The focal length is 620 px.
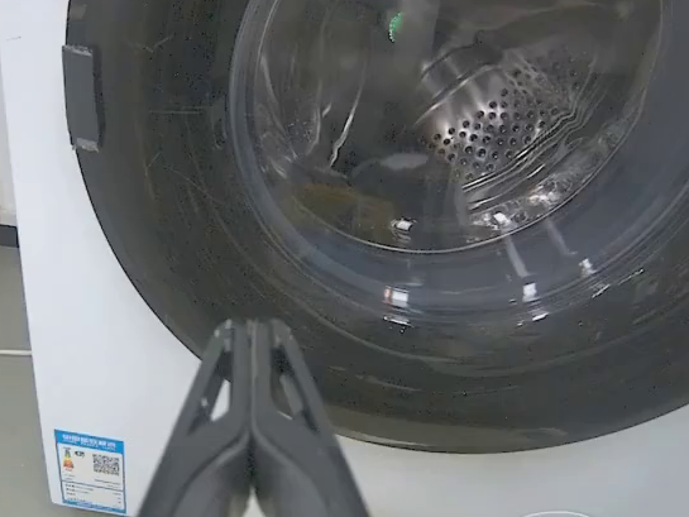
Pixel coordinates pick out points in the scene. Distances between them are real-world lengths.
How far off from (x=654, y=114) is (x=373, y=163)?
0.595 feet

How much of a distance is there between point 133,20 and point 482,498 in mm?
493

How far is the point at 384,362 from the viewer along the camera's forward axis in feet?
1.492

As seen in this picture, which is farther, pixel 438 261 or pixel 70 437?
pixel 70 437

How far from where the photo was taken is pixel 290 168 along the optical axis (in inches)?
17.96

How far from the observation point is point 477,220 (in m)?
0.477

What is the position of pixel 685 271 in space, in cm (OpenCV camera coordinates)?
(21.3, 0.9, 41.9)

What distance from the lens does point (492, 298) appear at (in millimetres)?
473

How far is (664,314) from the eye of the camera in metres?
0.425

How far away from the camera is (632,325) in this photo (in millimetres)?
430

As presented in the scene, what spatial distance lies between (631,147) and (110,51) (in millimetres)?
340

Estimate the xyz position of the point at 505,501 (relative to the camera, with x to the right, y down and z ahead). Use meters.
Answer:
(0.146, 0.225, 0.580)

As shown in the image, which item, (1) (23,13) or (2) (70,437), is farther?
(2) (70,437)

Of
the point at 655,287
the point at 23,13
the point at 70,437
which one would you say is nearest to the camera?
the point at 23,13

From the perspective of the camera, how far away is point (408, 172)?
467 mm

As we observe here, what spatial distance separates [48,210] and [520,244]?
0.349 m

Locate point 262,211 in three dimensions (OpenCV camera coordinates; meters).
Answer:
(-0.061, -0.033, 0.450)

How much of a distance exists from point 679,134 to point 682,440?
26.5 cm

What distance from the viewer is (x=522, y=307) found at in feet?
1.514

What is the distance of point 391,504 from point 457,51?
1.324ft

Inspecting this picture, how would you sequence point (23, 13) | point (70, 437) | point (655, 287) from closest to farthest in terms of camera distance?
point (23, 13)
point (655, 287)
point (70, 437)

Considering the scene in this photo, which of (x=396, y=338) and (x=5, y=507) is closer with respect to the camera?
(x=396, y=338)

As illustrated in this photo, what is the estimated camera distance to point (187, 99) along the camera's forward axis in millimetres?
389
